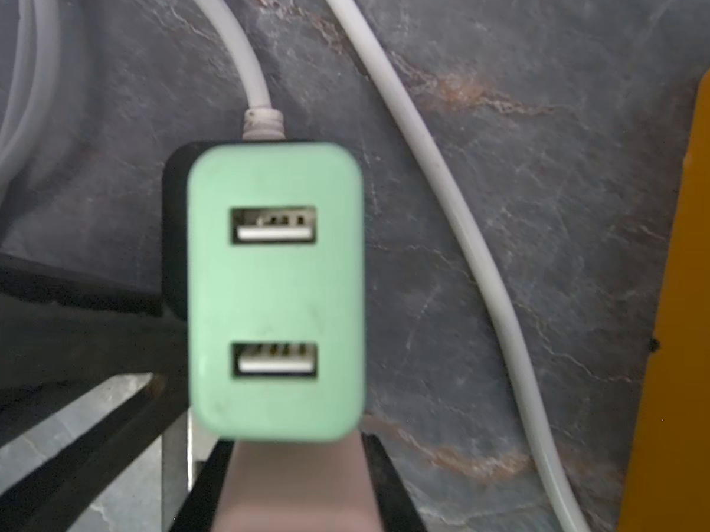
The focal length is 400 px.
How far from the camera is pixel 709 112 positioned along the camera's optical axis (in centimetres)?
13.5

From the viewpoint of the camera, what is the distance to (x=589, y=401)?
14.3 cm

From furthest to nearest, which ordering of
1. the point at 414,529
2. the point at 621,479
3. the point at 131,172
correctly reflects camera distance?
1. the point at 621,479
2. the point at 131,172
3. the point at 414,529

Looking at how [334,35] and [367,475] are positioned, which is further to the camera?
[334,35]

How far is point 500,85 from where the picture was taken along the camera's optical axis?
0.14 meters

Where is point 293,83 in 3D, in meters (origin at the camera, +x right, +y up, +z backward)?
(-0.021, 0.058, -0.128)

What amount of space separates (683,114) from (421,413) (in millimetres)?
122

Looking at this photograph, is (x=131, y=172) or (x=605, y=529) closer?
(x=131, y=172)

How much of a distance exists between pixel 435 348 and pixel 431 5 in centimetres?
10.5

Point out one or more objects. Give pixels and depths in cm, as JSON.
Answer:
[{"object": "pink plug", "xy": [297, 524], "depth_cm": 6.0}, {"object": "green plug", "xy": [274, 291], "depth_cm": 5.7}]

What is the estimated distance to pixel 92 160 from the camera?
123 mm

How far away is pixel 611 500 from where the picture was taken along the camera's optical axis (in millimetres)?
146

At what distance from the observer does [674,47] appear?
140 mm

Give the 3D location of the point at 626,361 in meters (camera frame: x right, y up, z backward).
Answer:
(0.083, -0.027, -0.144)

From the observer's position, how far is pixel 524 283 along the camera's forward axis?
0.14 m

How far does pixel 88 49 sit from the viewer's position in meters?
0.12

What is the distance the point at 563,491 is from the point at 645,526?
0.02m

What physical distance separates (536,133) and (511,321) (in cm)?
5.7
